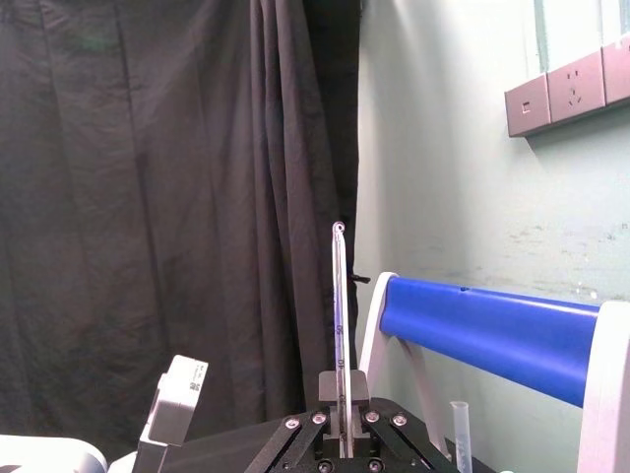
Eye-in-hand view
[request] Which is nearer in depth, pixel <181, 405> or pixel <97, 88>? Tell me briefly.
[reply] Pixel <181, 405>.
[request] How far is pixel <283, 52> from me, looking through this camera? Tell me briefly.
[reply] Somewhere near 890 millimeters.
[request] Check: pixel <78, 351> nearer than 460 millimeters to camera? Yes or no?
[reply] No
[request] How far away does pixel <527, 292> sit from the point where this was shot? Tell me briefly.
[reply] Depth: 758 millimeters.
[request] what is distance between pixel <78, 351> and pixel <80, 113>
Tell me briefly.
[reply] About 647 millimeters, straight-line.
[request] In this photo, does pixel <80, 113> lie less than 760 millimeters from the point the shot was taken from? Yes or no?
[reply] No
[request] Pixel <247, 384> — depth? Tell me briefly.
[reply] Looks like 1054 millimeters.
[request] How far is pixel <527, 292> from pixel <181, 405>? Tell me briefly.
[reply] I'd say 720 millimeters.
